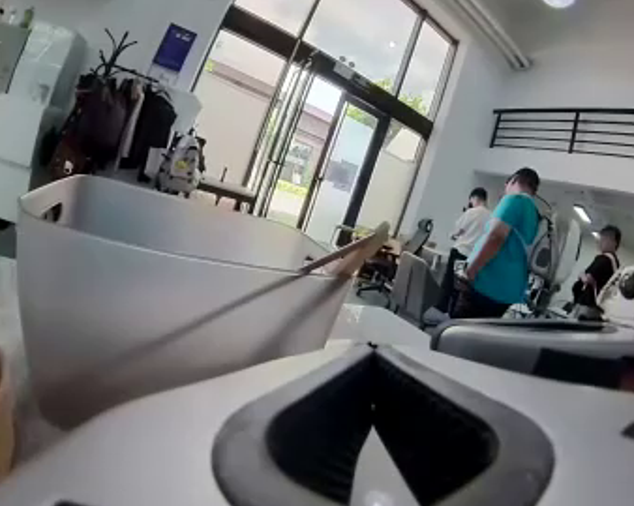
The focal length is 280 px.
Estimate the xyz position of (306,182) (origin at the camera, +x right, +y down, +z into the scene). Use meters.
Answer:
(-0.156, -0.957, 3.812)

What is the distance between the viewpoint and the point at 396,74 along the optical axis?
12.335 ft

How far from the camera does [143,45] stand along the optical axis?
7.250 ft

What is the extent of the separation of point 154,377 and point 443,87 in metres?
5.451

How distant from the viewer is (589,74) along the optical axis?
2785mm

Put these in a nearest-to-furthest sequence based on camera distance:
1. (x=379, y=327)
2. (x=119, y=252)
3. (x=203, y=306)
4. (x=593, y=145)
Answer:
(x=119, y=252), (x=203, y=306), (x=379, y=327), (x=593, y=145)

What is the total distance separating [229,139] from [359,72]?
6.833ft

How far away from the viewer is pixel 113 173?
2.484 meters

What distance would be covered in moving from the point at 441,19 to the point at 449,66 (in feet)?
2.838

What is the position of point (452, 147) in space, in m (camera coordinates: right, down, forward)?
(2.338, -1.811, 4.290)

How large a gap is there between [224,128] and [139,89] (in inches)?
43.60

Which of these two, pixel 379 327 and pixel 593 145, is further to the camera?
pixel 593 145

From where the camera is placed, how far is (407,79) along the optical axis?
12.681 ft

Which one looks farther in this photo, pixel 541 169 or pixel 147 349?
pixel 541 169

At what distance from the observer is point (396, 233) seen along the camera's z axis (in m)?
4.687

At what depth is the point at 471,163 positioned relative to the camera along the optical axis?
4591 mm

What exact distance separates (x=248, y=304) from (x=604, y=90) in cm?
571.2

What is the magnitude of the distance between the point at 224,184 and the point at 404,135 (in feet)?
9.621

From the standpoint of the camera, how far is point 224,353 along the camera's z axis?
297mm

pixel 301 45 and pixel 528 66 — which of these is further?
pixel 528 66

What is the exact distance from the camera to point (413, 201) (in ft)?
14.748

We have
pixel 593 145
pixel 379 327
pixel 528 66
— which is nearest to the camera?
pixel 379 327

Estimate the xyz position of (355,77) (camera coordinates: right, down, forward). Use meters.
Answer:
(0.474, -2.423, 3.422)
